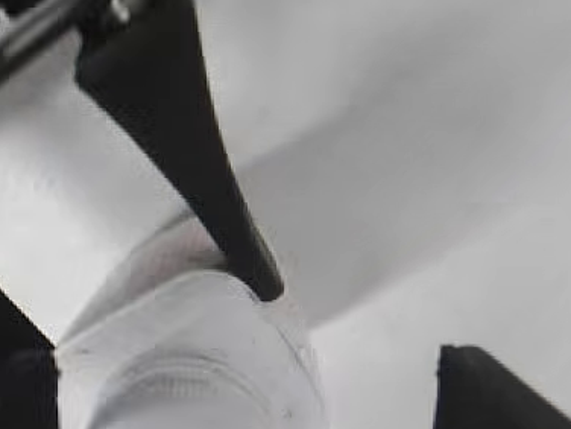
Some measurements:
- Given the spot at (186, 297) and the spot at (213, 69), return the one closer to the camera.
- The spot at (186, 297)
- I want the one farther from the camera, the spot at (225, 400) or the spot at (227, 107).
- The spot at (227, 107)
- Report the depth value at the spot at (199, 356).
- Around 14.8cm
- How far does the spot at (246, 277) sit from the spot at (186, 297)?
- Around 1.4cm
- Can you estimate how far the spot at (213, 69) is from the spot at (107, 397)?
- Around 13.1cm
- Give me the depth of the spot at (107, 397).
- Around 14.0cm
